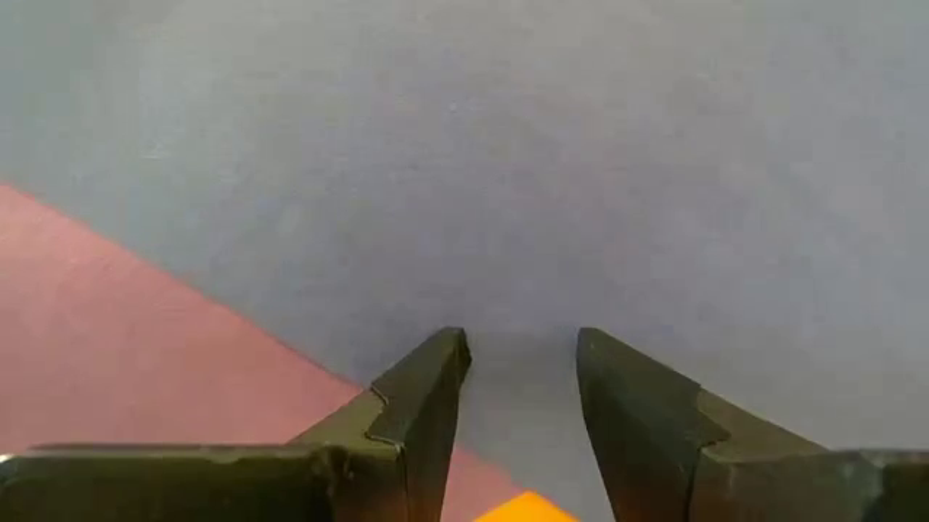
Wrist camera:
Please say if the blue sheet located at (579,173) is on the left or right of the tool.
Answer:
right
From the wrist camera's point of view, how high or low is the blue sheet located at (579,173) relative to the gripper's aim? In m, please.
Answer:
up: 0.039 metres
